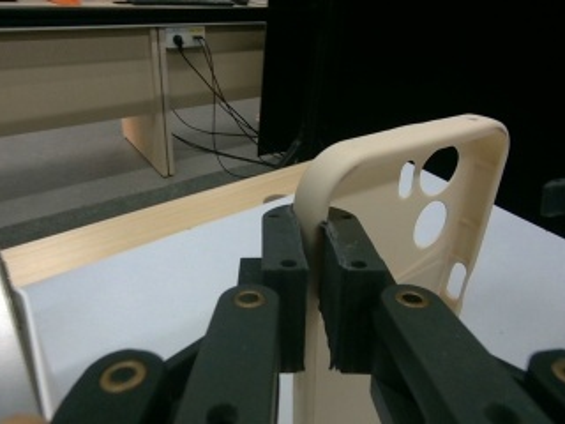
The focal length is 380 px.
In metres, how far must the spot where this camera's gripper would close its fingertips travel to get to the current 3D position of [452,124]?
0.092

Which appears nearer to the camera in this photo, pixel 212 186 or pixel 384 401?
pixel 384 401

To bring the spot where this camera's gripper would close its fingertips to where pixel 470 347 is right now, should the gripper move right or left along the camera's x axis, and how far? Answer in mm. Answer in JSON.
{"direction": "right", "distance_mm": 21}

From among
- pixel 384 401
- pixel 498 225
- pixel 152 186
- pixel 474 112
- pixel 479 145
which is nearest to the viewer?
pixel 384 401

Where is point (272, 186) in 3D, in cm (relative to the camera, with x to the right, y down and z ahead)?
(-1.6, -4.0, 60.2)

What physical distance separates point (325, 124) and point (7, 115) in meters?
1.182

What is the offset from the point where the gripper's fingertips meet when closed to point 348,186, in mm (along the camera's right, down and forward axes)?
(16, -17, 21)

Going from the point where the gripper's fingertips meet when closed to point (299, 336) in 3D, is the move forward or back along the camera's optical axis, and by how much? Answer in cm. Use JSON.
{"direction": "back", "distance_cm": 3.4}

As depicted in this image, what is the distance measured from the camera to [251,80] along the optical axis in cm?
183.8

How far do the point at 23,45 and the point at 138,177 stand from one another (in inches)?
28.33

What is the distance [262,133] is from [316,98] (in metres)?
0.321

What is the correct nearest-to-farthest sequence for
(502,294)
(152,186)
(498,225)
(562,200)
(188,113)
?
(562,200), (502,294), (498,225), (152,186), (188,113)

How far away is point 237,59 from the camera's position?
1731 millimetres

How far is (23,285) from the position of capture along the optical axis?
0.391 metres

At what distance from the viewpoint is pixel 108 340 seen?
322 mm

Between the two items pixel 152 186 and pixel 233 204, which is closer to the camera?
pixel 233 204

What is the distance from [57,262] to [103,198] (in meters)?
1.367

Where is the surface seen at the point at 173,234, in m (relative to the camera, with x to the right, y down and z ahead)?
(-0.128, 0.026, 0.449)

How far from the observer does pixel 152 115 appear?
1711mm

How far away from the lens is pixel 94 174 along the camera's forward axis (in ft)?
6.029

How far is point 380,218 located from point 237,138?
2.178 m

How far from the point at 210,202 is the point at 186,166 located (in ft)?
4.831

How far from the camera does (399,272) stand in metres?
0.190

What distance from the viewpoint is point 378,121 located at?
1322 millimetres

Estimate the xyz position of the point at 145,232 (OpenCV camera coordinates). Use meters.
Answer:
(-0.173, 0.026, 0.481)

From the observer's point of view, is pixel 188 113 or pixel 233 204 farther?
pixel 188 113

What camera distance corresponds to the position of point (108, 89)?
151.3 cm
